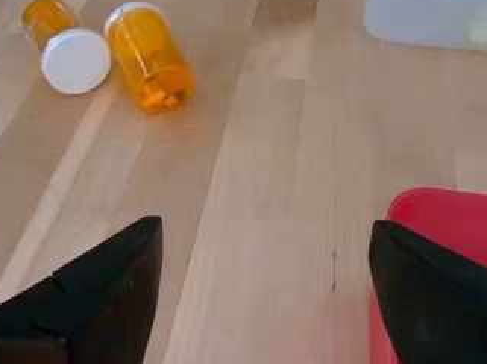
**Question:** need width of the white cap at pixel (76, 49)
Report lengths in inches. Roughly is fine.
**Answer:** 2

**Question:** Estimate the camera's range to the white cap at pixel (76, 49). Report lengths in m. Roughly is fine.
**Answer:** 0.32

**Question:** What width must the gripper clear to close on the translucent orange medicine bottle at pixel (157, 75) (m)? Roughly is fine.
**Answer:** 0.04

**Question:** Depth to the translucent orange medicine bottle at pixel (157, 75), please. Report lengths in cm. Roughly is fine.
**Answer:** 31

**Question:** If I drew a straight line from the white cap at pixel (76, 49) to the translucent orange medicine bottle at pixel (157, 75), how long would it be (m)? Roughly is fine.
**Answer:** 0.06

